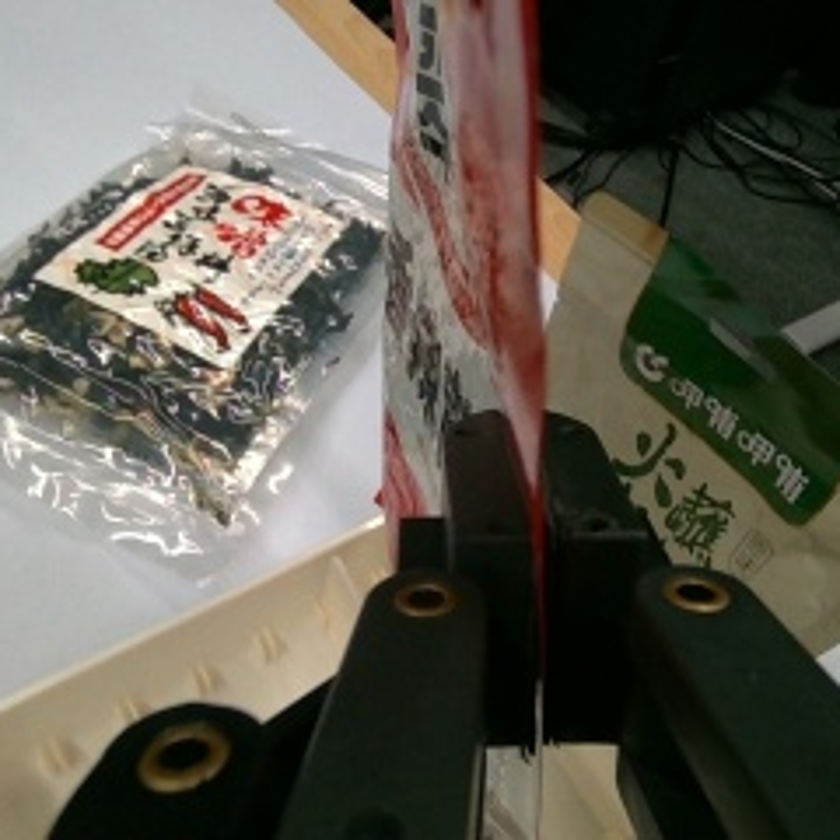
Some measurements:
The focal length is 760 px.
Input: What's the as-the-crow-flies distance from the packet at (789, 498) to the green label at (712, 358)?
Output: 42 millimeters
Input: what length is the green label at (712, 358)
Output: 70 millimeters
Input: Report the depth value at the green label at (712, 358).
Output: 206 millimeters
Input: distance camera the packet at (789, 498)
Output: 199 millimeters
